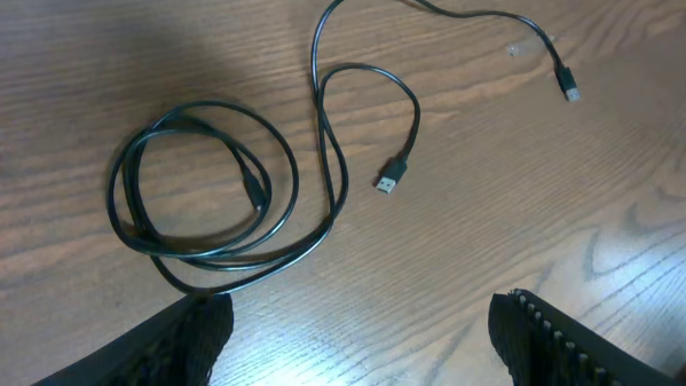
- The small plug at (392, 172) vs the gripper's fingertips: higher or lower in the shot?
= higher
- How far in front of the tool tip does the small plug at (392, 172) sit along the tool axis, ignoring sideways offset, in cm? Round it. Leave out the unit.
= 22
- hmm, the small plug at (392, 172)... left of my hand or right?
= right
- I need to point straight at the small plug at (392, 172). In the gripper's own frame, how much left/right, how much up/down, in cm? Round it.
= right 2, down 6
